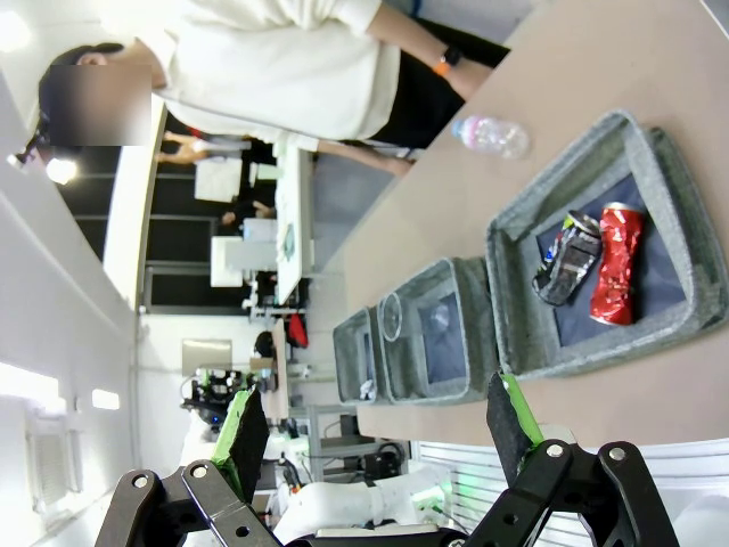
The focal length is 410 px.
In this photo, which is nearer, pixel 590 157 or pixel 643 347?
pixel 643 347

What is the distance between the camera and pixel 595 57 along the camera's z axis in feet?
1.392

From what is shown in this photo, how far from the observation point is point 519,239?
56.3 centimetres

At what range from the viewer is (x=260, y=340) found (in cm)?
265.3

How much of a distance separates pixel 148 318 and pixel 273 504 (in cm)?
425.2

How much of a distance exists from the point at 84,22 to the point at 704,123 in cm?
415.9

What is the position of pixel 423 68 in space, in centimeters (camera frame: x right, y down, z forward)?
(12.9, -44.9, 79.8)

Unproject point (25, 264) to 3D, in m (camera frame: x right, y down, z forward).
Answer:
(-2.190, -0.114, 2.096)

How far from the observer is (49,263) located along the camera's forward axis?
250.8 cm

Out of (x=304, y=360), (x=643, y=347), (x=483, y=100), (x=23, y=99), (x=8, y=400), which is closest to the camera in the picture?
(x=643, y=347)

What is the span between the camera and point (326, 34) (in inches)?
28.47

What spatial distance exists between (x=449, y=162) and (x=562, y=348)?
1.409 ft

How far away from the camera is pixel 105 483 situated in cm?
328.1

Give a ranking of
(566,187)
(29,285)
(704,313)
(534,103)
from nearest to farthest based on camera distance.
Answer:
(704,313) → (566,187) → (534,103) → (29,285)

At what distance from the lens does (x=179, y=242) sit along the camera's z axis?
253.08 inches

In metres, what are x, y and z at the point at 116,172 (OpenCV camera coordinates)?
(-4.234, -1.896, 6.219)

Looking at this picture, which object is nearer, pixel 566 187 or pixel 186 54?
pixel 566 187

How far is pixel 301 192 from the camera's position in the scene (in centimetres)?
220.3

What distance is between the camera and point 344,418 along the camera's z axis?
9.400 feet

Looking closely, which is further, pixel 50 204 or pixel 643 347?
pixel 50 204

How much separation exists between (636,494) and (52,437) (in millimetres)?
3368

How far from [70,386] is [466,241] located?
137.06 inches

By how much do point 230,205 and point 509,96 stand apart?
22.481 feet
